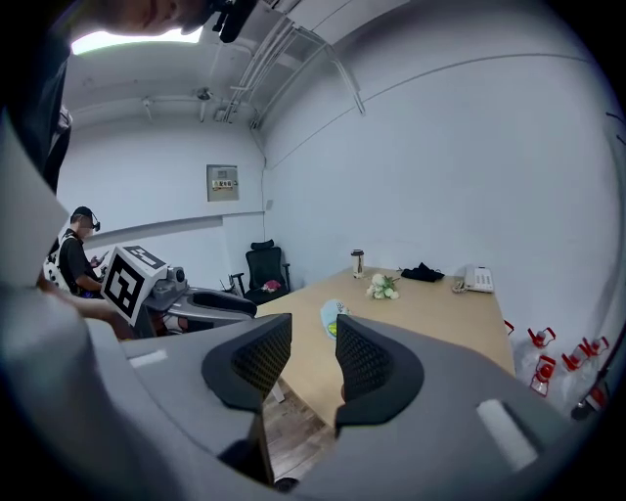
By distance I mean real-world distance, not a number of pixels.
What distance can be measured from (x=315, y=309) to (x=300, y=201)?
144.6cm

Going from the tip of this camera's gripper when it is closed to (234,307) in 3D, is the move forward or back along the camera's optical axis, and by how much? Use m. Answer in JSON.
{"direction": "forward", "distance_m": 0.089}

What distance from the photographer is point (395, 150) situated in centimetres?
88.4

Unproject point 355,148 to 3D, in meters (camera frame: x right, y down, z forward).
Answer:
(0.370, -0.846, 1.123)

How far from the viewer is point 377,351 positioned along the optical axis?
2.47 inches

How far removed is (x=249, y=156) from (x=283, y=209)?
132.0 cm

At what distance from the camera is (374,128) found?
957mm

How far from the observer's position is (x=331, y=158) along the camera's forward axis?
1.35 metres

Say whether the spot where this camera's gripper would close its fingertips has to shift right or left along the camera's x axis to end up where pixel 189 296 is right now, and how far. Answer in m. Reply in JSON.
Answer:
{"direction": "left", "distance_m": 0.163}

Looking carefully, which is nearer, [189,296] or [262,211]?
[189,296]

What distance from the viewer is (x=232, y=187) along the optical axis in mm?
2206

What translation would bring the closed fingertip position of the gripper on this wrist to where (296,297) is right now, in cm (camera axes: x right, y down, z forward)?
(-8.3, 24.1, 70.2)

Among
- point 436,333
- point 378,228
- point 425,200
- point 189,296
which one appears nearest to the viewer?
point 189,296

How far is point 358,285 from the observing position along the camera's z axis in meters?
0.89

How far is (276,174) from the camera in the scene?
7.288 feet

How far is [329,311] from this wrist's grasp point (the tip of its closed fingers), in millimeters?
489

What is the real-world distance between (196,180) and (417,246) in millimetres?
2835

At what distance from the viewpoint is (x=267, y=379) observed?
7.0 cm

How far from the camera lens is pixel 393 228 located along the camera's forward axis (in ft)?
3.32

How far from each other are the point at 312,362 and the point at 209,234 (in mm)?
2375

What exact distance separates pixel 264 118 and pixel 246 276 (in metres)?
2.91

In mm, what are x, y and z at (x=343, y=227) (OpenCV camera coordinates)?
(291, -174, 1366)

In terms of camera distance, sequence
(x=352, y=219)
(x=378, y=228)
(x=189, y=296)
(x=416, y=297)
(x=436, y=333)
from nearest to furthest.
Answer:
(x=189, y=296), (x=436, y=333), (x=416, y=297), (x=378, y=228), (x=352, y=219)

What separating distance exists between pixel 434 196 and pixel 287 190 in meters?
1.77

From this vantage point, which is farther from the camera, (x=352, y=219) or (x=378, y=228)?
(x=352, y=219)

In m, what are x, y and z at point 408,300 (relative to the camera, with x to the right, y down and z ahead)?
(0.452, 0.260, 0.607)

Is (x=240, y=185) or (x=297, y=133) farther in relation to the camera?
(x=240, y=185)
